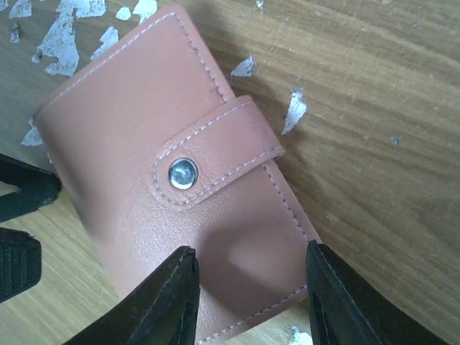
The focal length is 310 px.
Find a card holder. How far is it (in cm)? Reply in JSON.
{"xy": [163, 158], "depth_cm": 9.9}
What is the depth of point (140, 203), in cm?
10.3
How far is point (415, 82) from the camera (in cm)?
9.0
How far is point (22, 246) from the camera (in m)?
0.088
